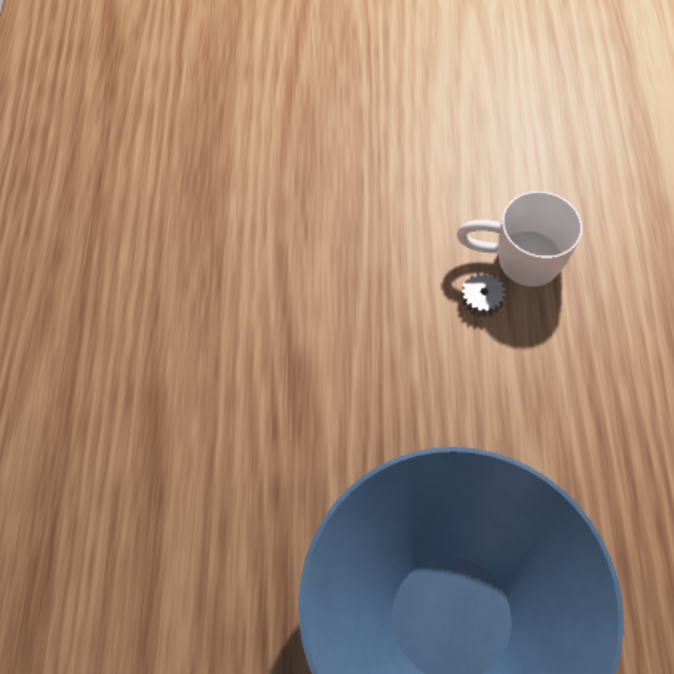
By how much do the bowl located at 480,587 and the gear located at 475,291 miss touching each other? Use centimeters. roughly 17 cm
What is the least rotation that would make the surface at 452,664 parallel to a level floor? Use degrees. roughly 0°
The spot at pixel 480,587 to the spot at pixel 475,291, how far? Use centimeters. roughly 27 cm
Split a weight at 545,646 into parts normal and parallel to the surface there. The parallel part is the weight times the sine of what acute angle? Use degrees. roughly 44°
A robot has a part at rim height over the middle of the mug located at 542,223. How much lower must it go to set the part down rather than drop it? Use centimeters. roughly 6 cm
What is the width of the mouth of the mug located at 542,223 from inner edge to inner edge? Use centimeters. roughly 7 cm
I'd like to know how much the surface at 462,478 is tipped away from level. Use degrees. roughly 44°
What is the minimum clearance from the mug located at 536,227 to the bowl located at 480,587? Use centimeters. roughly 20 cm
